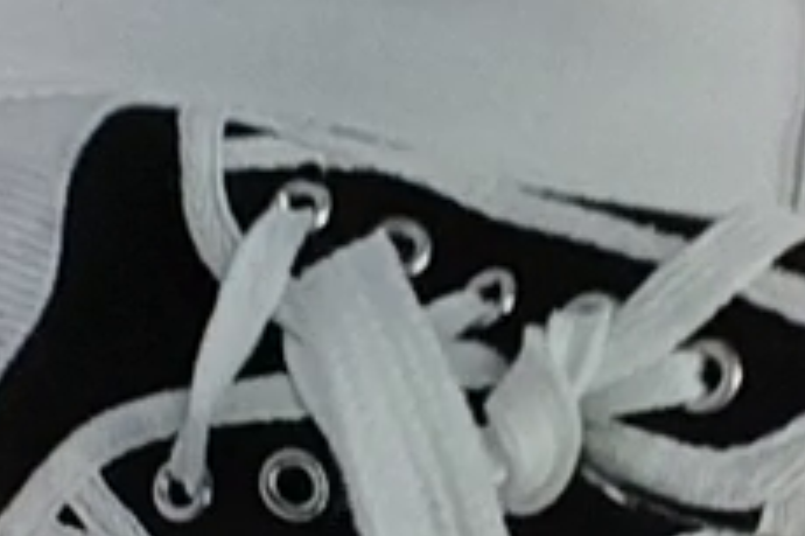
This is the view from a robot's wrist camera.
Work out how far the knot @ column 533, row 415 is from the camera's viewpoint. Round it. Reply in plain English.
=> The distance from the camera to the knot @ column 533, row 415 is 0.12 m.
